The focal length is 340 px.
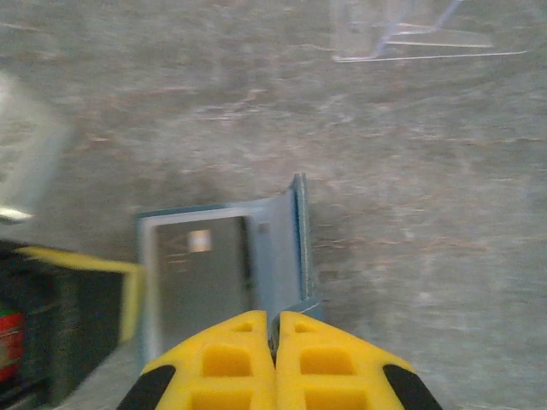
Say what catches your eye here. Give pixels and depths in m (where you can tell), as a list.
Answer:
- black credit card [202,273]: 0.172 m
- clear tray [402,35]

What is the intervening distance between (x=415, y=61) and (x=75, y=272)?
7.72 inches

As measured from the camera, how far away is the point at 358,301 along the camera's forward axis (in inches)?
6.96

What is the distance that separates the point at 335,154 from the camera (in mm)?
186

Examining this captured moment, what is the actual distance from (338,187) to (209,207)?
2.90 inches

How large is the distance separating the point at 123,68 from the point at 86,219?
3.82 inches

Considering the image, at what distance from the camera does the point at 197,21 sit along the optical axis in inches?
8.11

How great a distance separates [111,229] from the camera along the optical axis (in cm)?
20.0

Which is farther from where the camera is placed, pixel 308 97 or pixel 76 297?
pixel 308 97

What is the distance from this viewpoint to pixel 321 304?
0.585 ft

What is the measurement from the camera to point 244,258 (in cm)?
17.2

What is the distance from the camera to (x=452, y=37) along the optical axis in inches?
7.22

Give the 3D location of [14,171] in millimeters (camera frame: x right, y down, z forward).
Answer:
(-84, -10, 106)

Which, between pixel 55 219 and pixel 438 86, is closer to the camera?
pixel 438 86

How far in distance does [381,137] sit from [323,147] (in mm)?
32

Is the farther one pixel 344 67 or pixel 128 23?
pixel 128 23

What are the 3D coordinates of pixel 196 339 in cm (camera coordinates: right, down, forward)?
(-1.8, 3.1, 7.4)

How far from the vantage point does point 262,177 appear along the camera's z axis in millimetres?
190
